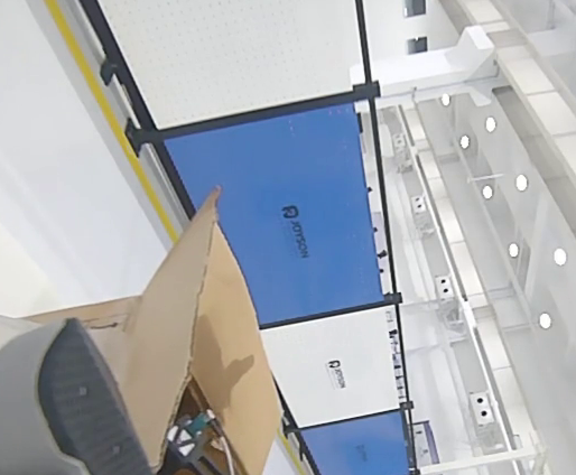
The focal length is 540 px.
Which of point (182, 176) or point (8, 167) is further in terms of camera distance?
point (182, 176)

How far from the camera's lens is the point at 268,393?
2.050 ft

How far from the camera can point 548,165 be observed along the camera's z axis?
676.7cm

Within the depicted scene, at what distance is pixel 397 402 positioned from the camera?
13.620 feet

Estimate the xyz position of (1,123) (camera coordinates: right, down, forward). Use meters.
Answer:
(-0.880, -0.343, 1.828)

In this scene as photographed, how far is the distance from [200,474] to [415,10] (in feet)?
29.53

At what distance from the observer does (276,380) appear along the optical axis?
12.853 ft

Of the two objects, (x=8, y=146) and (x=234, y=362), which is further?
(x=8, y=146)

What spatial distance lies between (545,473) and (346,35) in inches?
238.58

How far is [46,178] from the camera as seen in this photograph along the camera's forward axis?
78.08 inches

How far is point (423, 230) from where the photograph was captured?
24.815ft

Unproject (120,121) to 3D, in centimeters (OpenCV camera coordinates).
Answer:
(-76.3, -52.3, 269.0)

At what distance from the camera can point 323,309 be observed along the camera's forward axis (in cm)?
347.3

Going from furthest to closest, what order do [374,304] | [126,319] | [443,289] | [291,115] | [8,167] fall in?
[443,289] > [374,304] > [291,115] > [8,167] > [126,319]

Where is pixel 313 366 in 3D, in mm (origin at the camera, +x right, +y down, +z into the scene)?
(183, 937, 3838)

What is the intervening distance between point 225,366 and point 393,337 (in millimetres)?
3288

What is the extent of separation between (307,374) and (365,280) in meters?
1.01

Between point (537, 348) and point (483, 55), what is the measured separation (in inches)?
157.32

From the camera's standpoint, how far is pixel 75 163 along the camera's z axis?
2221 millimetres

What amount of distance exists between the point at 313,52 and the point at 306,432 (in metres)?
3.09

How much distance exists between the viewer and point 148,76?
8.478ft

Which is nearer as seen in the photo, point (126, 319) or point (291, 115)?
point (126, 319)

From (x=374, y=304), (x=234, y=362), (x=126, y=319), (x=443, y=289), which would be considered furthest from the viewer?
(x=443, y=289)
